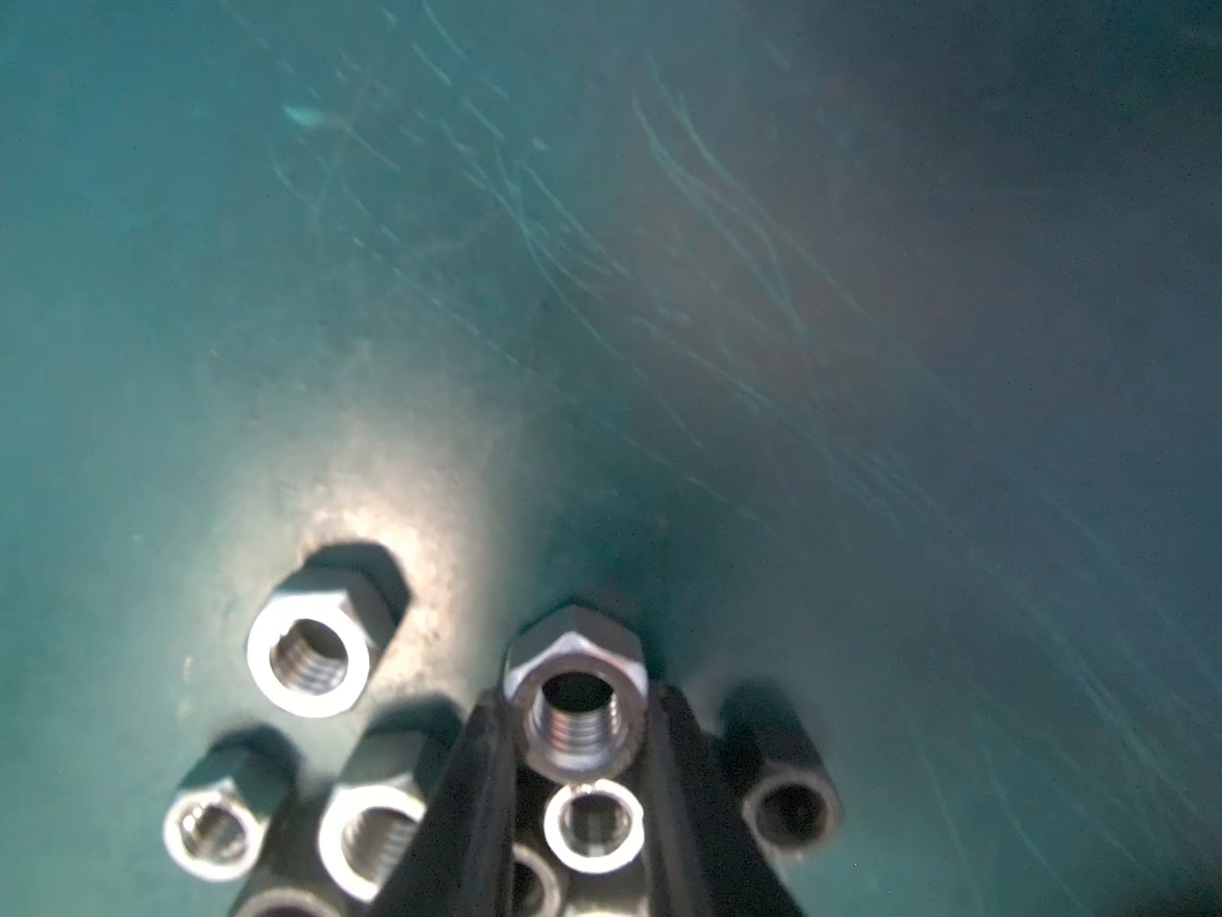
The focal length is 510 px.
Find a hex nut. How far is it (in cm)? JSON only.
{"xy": [570, 740], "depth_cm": 9.0}
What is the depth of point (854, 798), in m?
0.099
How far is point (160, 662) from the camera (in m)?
0.098
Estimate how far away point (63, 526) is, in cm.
9.4
